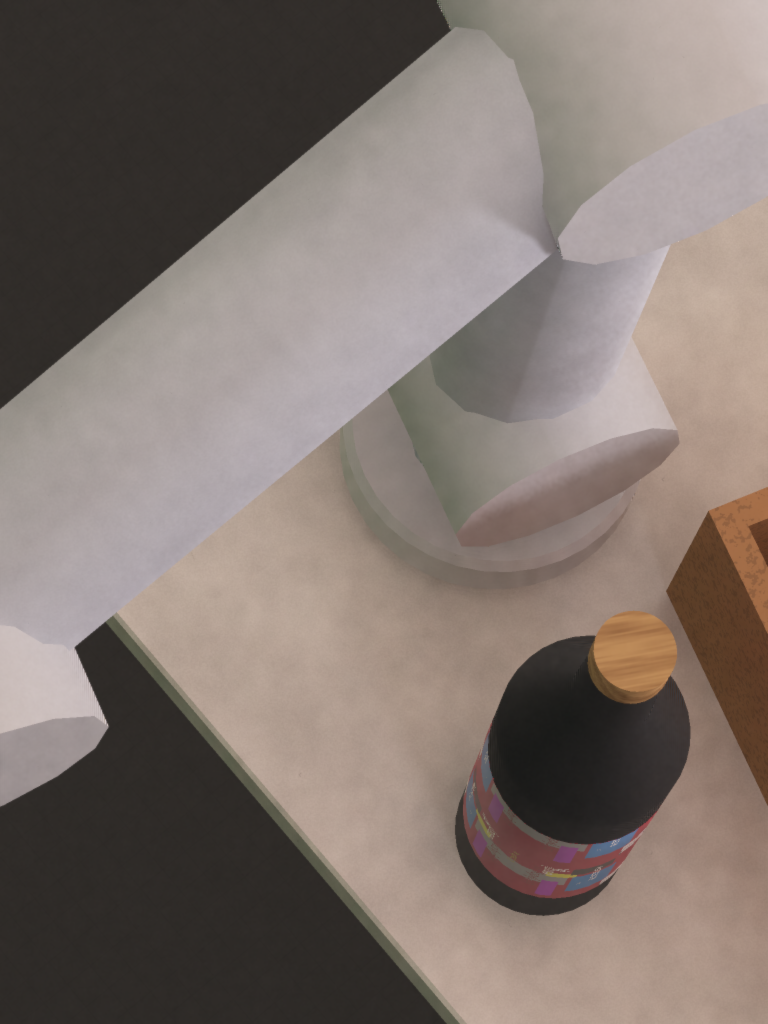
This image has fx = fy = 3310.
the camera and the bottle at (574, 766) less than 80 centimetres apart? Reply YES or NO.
NO
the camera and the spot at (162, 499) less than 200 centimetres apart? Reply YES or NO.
YES
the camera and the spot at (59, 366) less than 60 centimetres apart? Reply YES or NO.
NO
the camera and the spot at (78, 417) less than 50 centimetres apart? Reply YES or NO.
NO
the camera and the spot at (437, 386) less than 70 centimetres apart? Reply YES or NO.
NO
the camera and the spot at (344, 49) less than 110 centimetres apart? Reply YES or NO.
NO
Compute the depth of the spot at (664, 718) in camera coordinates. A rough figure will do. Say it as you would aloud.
one hundred twenty-six centimetres
